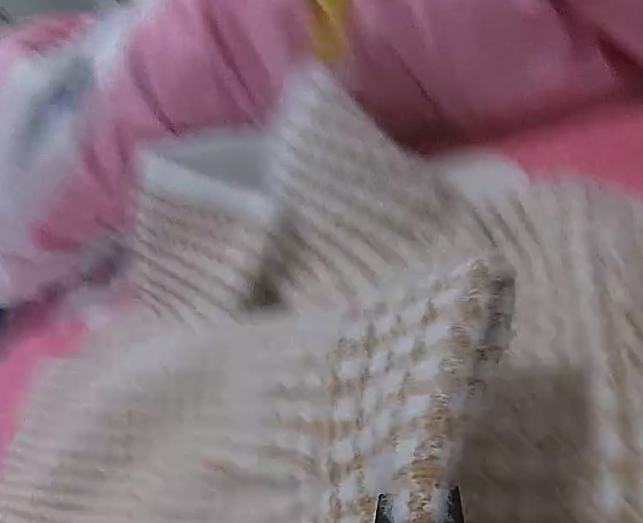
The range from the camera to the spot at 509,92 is 29 centimeters.
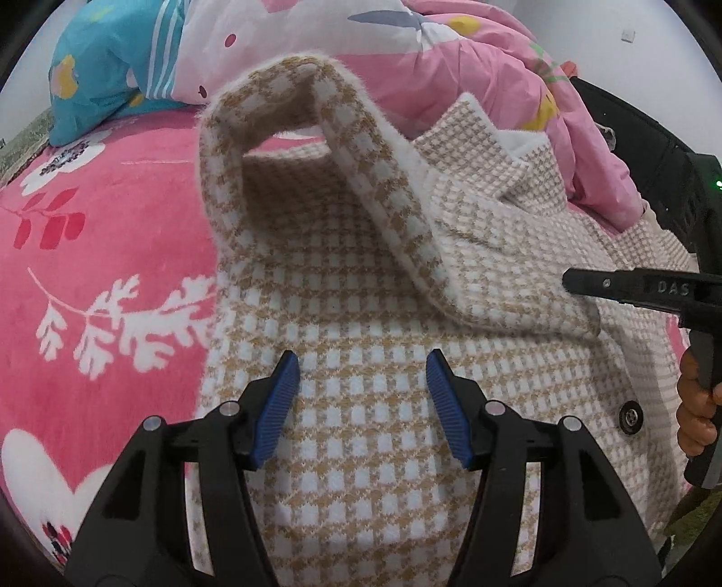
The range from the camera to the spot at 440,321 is 15 centimeters.
